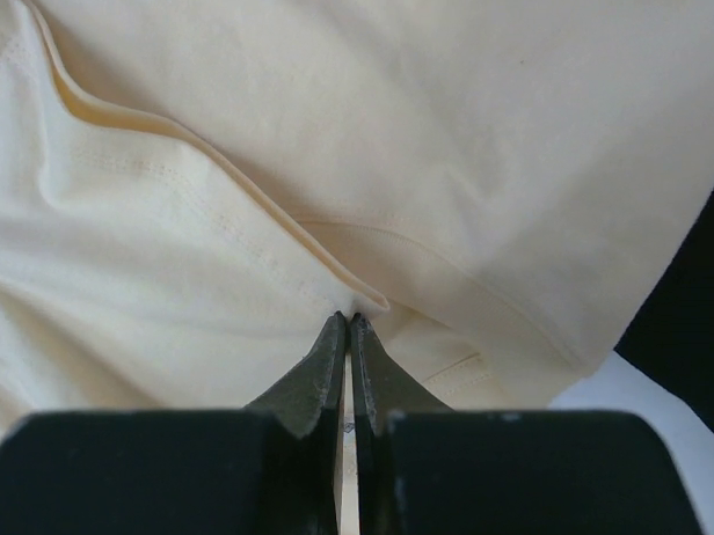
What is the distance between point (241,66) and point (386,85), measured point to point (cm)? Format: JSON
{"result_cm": 5.0}
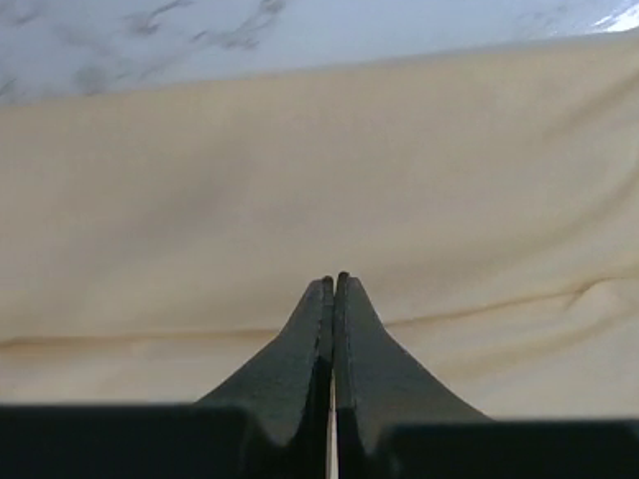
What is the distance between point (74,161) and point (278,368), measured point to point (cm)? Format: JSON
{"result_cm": 17.9}
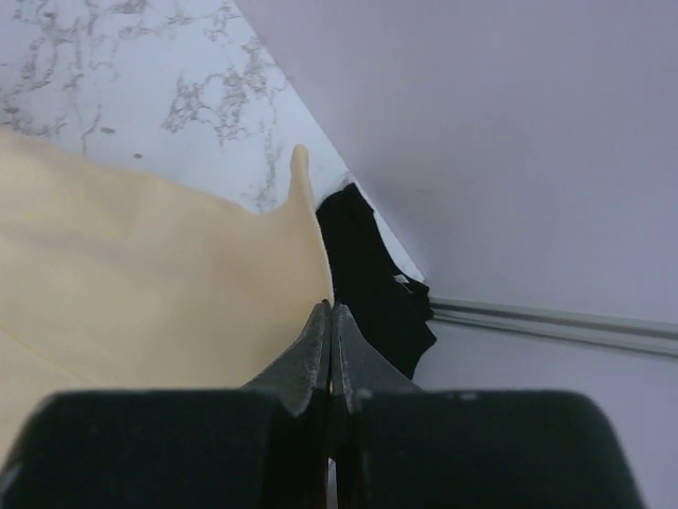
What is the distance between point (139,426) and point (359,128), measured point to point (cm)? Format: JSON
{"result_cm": 42.1}
